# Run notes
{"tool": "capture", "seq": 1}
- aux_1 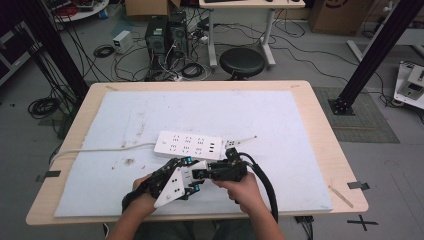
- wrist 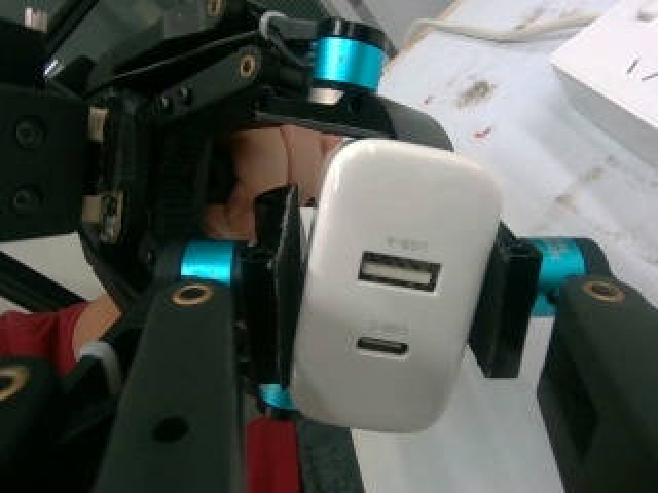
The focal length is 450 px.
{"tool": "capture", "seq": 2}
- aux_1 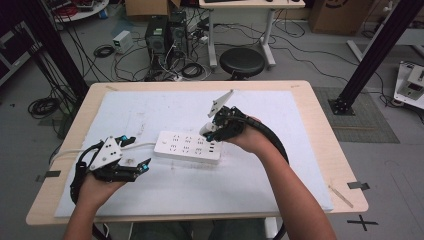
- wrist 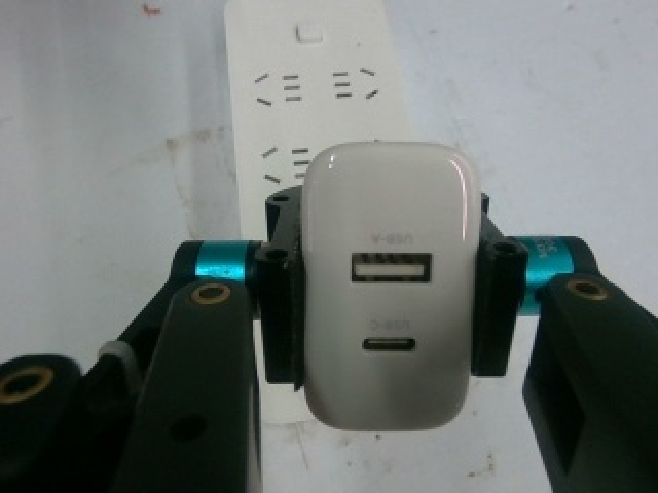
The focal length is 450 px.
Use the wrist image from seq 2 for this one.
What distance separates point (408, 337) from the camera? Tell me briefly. Around 3.6 inches.
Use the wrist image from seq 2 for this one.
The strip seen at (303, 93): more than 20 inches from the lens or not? no
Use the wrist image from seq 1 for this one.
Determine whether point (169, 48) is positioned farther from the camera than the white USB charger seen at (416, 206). yes
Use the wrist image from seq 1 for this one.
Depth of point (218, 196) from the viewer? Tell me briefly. 6.9 inches or so.
